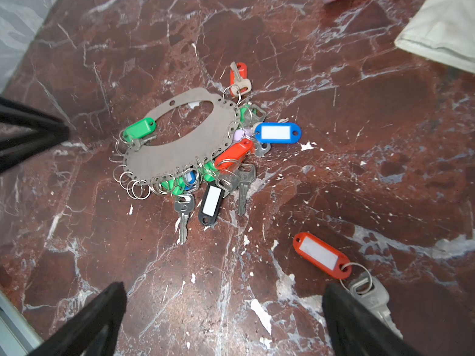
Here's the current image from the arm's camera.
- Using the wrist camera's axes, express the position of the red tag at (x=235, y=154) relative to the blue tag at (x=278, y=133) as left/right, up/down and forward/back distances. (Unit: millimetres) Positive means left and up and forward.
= [+46, -21, +2]
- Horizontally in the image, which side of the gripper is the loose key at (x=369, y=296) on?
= right
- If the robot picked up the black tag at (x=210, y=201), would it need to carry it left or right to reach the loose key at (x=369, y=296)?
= right
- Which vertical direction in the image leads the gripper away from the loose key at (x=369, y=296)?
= up
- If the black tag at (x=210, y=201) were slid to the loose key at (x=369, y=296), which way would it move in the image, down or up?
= down
